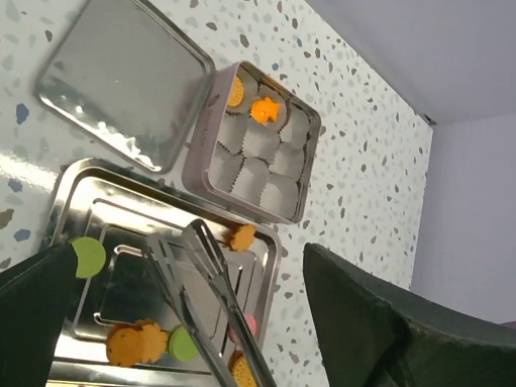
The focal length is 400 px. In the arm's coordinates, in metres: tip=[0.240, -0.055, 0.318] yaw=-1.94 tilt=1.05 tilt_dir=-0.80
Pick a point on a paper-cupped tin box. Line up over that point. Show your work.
Paper-cupped tin box: at (203, 143)
Spot straight below the gripper: (17, 227)
Offset right in the picture ≈ 0.210 m
Offset up in the picture ≈ 0.103 m
Picture right, in the arm's axes = (cos(yaw), sin(yaw)) = (cos(-1.94), sin(-1.94)) = (-0.361, -0.933)
Picture up, in the arm's axes = (-sin(yaw), cos(yaw)) = (0.933, -0.361)
Move = offset right × picture right + offset up × picture up = 0.210 × (-0.361, -0.933) + 0.103 × (0.933, -0.361) = (0.020, -0.233) m
Target = tip + move = (0.240, -0.055) + (0.020, -0.233) = (0.260, -0.288) m
Distance to move = √(0.020² + (-0.233)²) = 0.234 m
Lined up already (within 0.02 m)? 0.234 ≥ 0.02, so no
